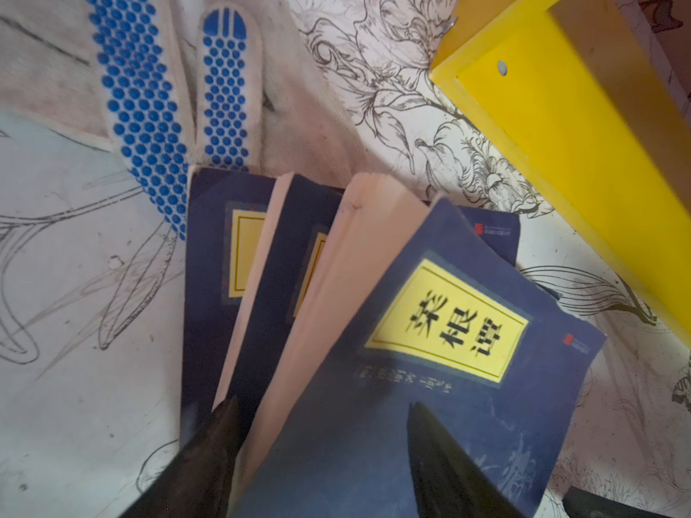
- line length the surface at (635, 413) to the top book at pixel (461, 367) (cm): 28.5
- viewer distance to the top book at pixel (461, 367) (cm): 12.7
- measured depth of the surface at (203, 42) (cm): 11.0
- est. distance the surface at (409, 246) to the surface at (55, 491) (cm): 14.3
